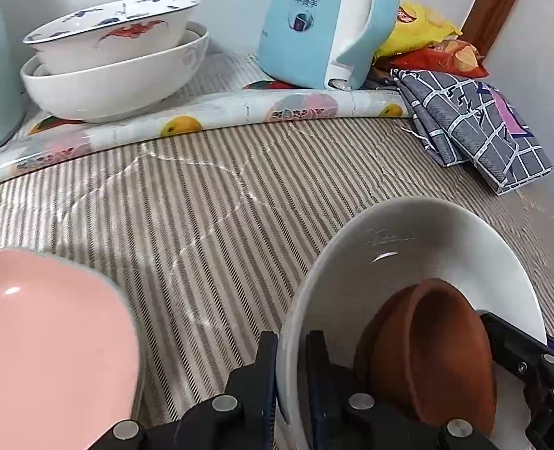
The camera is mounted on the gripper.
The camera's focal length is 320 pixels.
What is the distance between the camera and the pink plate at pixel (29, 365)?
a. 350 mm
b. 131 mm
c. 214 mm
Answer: b. 131 mm
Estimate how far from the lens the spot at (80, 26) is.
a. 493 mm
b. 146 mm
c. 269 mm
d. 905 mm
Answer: c. 269 mm
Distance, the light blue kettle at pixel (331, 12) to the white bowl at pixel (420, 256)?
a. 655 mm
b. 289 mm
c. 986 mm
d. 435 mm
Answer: b. 289 mm
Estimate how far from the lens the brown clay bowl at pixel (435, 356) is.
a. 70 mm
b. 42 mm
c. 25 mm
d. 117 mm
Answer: d. 117 mm
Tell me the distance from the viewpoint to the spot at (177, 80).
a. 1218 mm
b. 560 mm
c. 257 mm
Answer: c. 257 mm
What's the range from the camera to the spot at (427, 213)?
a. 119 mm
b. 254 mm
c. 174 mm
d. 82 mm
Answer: a. 119 mm
